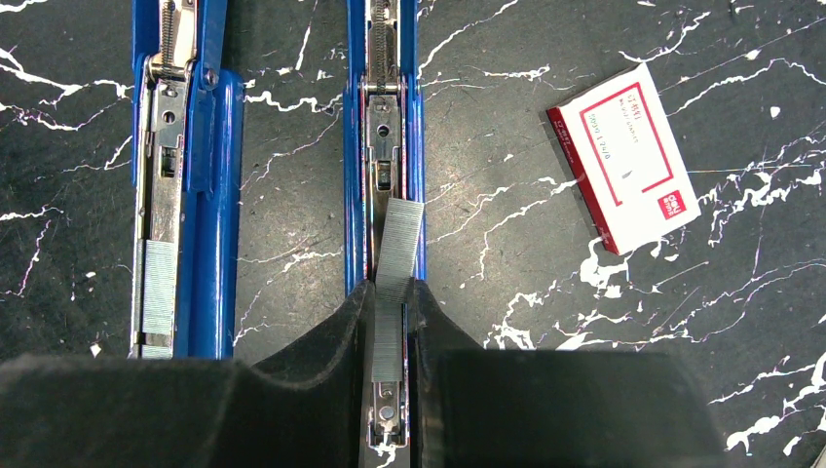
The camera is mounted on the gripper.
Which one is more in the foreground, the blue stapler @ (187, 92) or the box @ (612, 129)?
The blue stapler
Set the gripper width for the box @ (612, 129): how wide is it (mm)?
41 millimeters
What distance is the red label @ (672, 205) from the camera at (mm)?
175 millimeters
